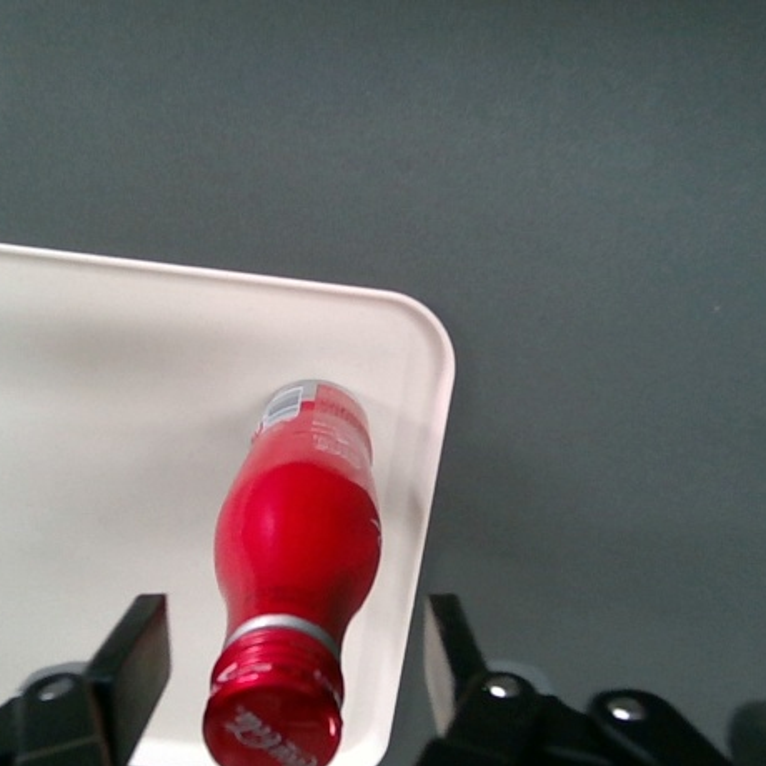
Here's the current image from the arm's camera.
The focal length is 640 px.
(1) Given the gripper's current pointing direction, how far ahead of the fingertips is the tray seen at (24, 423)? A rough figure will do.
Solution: About 0.14 m.
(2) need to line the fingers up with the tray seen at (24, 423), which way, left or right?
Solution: Left.
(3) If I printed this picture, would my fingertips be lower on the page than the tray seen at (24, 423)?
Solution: Yes.
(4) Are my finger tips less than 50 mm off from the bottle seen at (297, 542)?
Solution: Yes.
